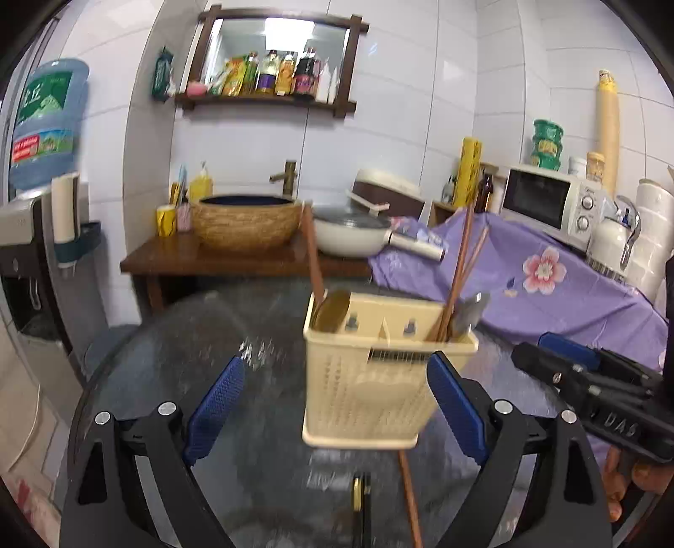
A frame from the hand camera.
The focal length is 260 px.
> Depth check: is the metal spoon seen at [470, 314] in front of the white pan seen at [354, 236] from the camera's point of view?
Yes
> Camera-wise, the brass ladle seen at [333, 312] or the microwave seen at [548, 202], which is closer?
brass ladle
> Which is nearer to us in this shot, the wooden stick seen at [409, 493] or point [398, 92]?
wooden stick seen at [409, 493]
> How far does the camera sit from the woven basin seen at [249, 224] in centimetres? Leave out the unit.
68.0
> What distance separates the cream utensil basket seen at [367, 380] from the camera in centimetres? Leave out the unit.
19.8
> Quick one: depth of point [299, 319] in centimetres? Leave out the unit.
48.4
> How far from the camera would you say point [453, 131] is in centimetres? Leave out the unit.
110.5
